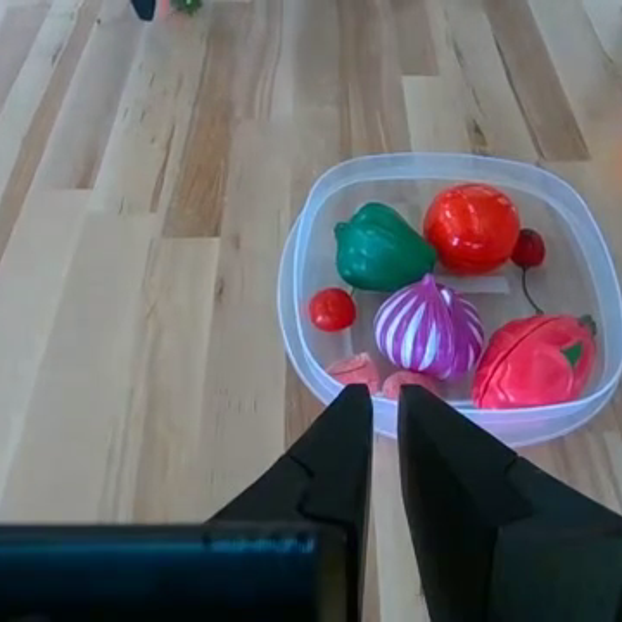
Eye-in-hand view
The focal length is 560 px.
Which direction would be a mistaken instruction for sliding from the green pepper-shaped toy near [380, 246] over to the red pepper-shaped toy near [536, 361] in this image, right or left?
left
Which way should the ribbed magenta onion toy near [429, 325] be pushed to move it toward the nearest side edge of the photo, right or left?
right
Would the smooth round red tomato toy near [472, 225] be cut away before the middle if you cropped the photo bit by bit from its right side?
yes
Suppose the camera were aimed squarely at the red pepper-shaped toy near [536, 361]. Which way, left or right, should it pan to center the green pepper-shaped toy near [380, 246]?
left
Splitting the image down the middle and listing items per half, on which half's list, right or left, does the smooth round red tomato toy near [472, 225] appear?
right
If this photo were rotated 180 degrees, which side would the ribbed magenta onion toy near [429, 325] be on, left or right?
left
